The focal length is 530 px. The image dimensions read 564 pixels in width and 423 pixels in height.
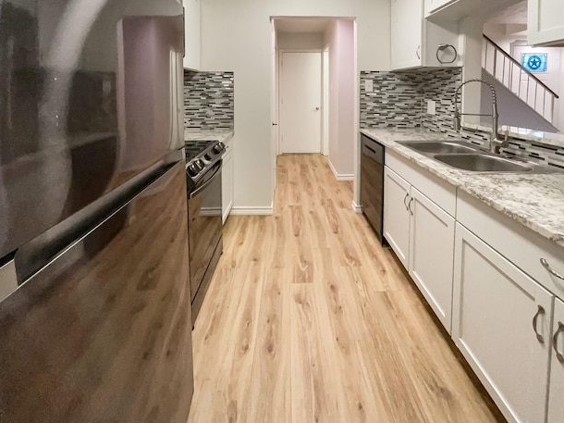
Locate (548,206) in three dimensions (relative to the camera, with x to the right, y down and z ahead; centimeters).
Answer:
(85, -1, 171)

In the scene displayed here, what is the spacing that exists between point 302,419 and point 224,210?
275cm

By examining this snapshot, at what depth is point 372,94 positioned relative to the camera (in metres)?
5.10

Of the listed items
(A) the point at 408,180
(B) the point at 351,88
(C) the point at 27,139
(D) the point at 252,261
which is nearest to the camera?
(C) the point at 27,139

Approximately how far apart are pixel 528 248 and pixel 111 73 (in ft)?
4.24

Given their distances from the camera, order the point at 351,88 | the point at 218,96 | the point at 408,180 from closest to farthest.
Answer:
the point at 408,180 → the point at 218,96 → the point at 351,88

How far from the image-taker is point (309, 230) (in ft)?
15.6

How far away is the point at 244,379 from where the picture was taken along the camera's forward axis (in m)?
2.29

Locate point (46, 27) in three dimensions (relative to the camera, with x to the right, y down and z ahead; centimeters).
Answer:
(-30, -23, 67)

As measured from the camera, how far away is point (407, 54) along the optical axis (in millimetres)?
4402

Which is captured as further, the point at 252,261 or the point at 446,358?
the point at 252,261

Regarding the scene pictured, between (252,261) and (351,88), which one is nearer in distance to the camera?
(252,261)

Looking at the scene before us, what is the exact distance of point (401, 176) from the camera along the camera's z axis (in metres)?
3.46

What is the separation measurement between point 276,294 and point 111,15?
2.50 meters

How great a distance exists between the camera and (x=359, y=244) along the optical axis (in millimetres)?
4301

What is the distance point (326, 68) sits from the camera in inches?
377

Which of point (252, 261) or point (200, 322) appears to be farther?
point (252, 261)

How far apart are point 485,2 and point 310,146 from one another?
727cm

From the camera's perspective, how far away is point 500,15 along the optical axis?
13.9 ft

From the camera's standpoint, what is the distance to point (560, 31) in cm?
192

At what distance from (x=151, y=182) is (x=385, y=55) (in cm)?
420

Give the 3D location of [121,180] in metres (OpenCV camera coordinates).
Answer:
(-0.31, -0.06, 1.01)

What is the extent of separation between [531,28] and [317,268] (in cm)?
210
